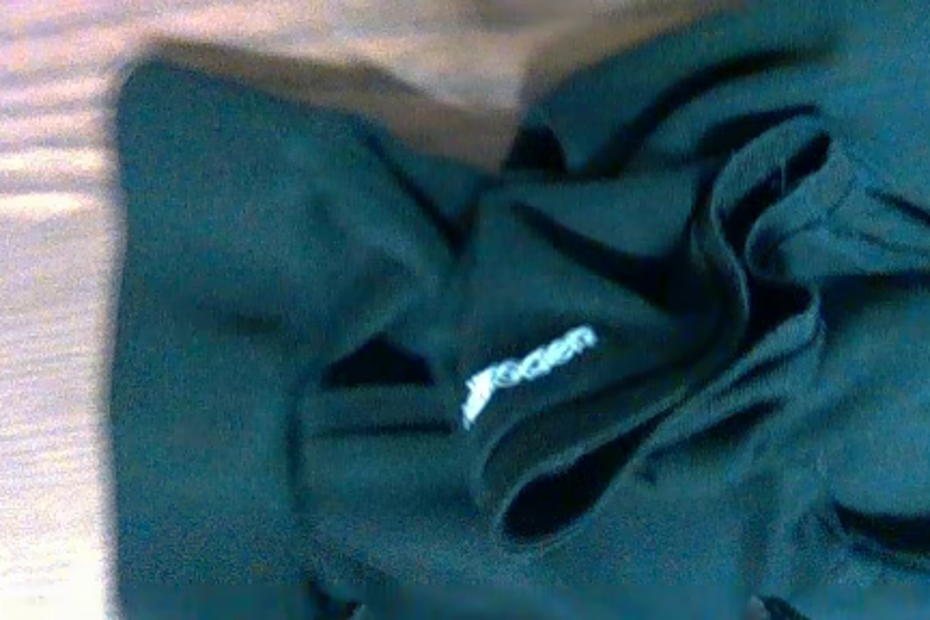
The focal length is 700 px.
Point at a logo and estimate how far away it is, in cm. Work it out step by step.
Location: (502, 375)
Edges: (463, 407), (584, 328)
Size in the image = sqrt((584 - 463)^2 + (407 - 328)^2) = 145 px
True size: about 3.7 cm
Depth = focal length * true size / size in the image = 700 * 3.7 / 145 = 17.9 cm
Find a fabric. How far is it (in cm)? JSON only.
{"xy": [795, 347], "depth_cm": 17.3}
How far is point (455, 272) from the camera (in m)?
0.193
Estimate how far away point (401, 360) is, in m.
0.213
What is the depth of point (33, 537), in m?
0.249
